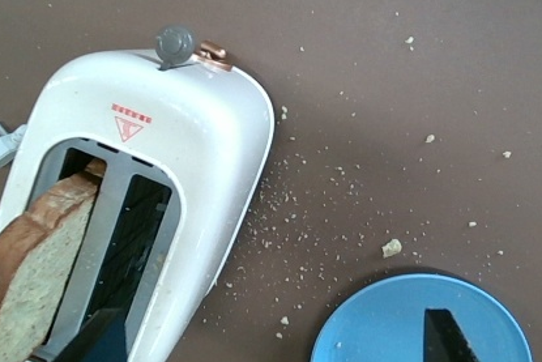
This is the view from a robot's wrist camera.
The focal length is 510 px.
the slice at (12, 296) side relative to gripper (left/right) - Left.
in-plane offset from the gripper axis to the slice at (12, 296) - Left by 134mm, then down by 26mm.
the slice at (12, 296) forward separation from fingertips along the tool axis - 77mm.
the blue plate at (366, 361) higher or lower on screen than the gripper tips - Lower.
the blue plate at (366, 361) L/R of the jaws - Right.
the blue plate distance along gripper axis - 293mm.
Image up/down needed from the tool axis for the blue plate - Down.
